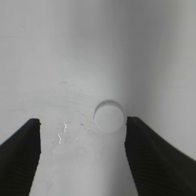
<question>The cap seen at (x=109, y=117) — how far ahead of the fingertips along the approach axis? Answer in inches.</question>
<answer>4.7 inches</answer>
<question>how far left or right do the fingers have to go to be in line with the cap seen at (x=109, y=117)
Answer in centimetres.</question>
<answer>right 3.6 centimetres</answer>
